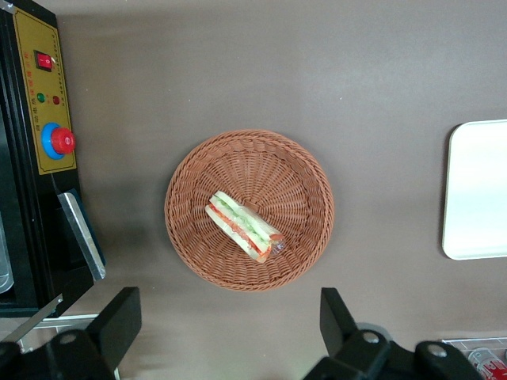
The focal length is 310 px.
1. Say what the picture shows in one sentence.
The picture shows a view from above of a sandwich in a round wicker basket on a grey surface, between a black appliance and a white tray-like item, with black gripper parts at the bottom.
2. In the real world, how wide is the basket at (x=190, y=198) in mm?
295
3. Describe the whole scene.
A wrapped sandwich sits in a round woven basket on a plain grey surface. To the left is a black appliance with a yellow control panel, a red button and a metal handle, and to the right is a flat white rectangular item. Black gripper parts reach in from the bottom edge, with part of a red and silver can-like item in the lower right corner.
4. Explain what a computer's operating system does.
An operating system manages the computer's hardware and lets other programs run on it.
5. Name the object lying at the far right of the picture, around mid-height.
It is a flat white rectangular item with rounded corners, like a tray or board.
